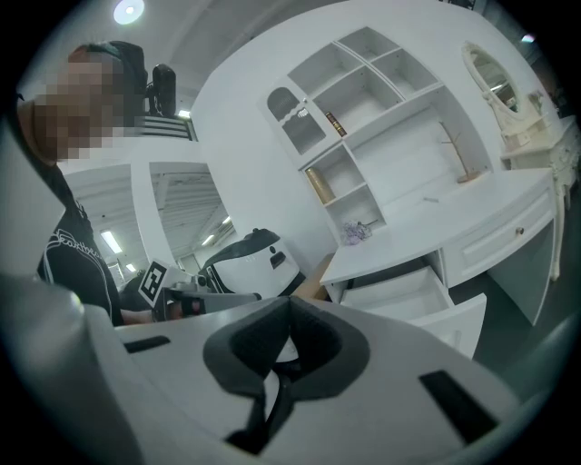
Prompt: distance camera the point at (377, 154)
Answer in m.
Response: About 0.73 m.

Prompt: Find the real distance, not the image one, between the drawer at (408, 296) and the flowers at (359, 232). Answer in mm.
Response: About 359 mm.

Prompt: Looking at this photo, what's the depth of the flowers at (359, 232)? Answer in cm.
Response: About 64 cm.

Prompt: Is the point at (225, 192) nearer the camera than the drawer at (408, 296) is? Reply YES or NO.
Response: NO.

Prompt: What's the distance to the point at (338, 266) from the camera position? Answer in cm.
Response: About 51 cm.

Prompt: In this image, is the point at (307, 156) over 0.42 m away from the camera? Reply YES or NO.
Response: YES.

